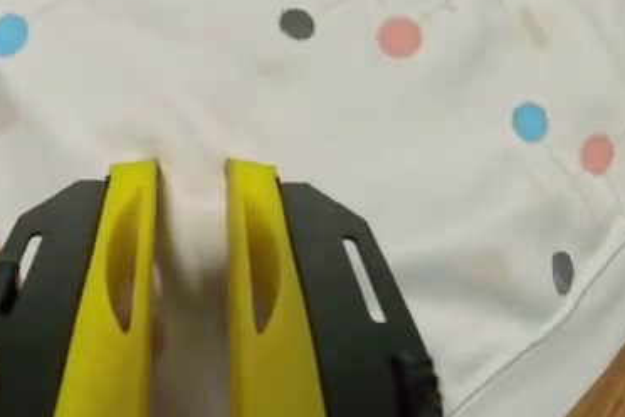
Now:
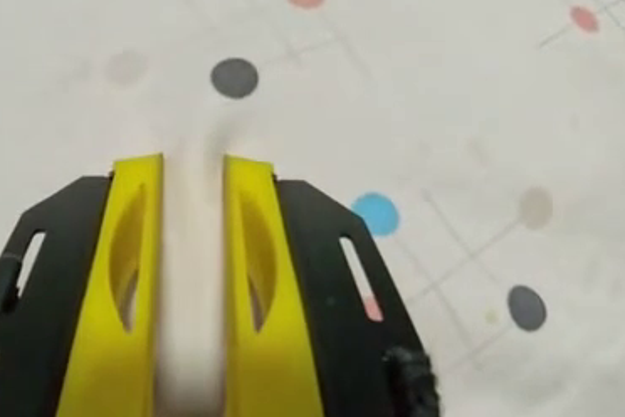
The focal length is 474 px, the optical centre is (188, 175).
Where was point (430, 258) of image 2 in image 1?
out of view
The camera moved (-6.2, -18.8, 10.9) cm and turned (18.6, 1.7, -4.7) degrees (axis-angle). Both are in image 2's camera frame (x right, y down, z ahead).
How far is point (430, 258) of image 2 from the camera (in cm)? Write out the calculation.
Same point in image 1: out of view, so can't triangulate
Depth by eye: about 17.4 cm
